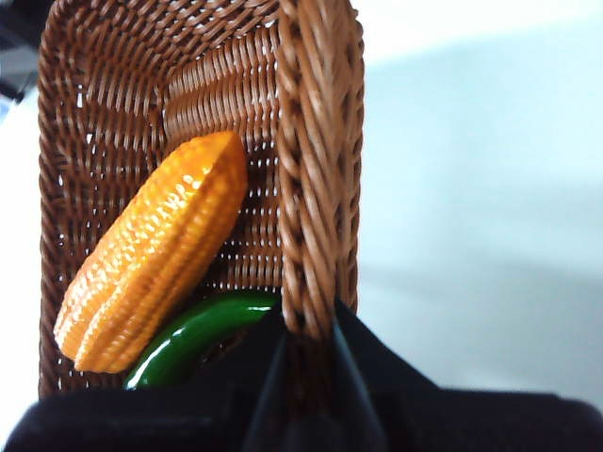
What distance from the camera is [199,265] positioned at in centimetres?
18.1

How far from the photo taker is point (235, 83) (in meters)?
0.21

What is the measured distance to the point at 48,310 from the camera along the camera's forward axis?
0.701ft

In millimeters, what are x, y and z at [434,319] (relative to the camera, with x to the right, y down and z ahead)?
(79, 59, 266)

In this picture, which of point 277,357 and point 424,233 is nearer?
point 277,357

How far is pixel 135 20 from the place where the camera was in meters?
0.22

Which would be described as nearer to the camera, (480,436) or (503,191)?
(480,436)

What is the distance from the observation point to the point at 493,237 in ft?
0.86

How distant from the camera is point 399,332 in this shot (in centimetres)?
27.6

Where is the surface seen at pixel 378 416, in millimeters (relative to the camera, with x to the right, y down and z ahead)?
(12, 33, 74)

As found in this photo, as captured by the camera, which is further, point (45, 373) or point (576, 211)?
point (576, 211)

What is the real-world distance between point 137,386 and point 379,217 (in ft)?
0.64

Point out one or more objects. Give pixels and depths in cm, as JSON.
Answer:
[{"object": "green cucumber", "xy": [193, 340], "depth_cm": 17.8}, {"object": "bumpy orange corn", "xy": [155, 249], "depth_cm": 17.0}]

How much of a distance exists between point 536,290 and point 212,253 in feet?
0.59

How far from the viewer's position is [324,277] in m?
0.11

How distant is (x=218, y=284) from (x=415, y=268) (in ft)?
0.44

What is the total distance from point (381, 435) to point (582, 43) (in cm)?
30.2

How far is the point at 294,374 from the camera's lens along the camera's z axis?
110mm
